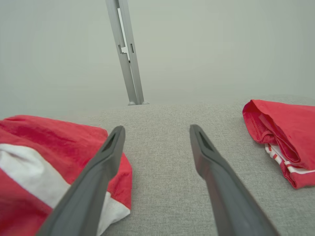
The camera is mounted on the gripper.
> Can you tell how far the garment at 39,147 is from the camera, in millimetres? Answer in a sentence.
In camera coordinates, the garment at 39,147 has a depth of 134mm.
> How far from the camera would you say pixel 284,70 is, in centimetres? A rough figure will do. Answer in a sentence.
The estimated depth of pixel 284,70 from the camera is 68cm.
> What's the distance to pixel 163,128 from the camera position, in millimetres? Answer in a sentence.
Pixel 163,128 appears at a camera distance of 333mm.
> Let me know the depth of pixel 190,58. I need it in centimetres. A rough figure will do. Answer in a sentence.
The estimated depth of pixel 190,58 from the camera is 67cm.
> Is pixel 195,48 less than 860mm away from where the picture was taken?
Yes
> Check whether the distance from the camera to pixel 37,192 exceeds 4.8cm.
Yes
